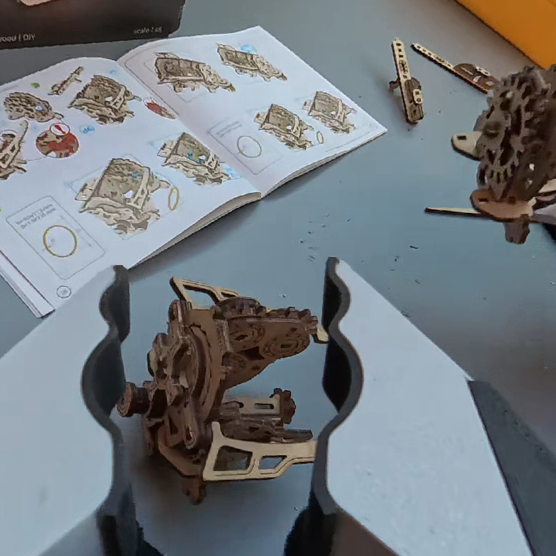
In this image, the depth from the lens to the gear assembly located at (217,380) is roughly 16.5 centimetres.
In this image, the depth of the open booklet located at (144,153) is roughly 29.7 centimetres.
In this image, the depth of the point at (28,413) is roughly 8.1 centimetres.
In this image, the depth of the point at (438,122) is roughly 46.8 centimetres.
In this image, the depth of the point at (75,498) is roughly 6.8 centimetres.
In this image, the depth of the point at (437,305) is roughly 32.9 centimetres.
